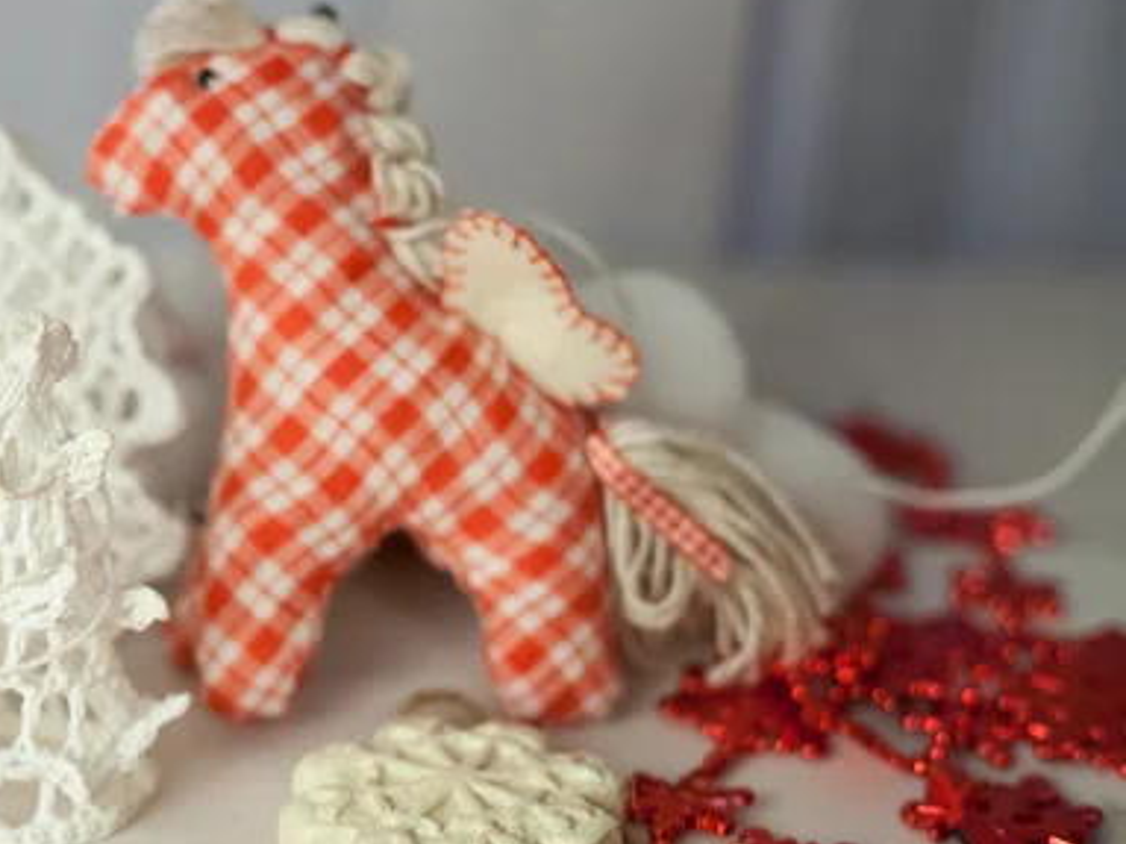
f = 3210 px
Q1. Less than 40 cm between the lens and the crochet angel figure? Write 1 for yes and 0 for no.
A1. 0

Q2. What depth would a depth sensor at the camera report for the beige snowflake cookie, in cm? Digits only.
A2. 54.2

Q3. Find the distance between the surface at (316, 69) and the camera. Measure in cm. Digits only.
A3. 57.3

